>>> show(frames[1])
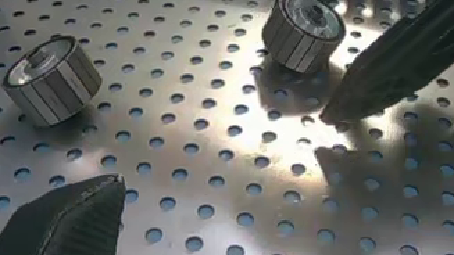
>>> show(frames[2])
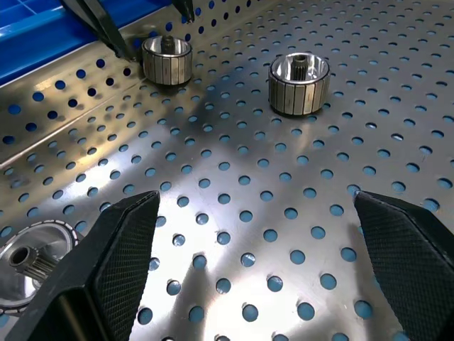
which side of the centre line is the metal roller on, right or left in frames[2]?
right
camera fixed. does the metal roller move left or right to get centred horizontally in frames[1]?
right
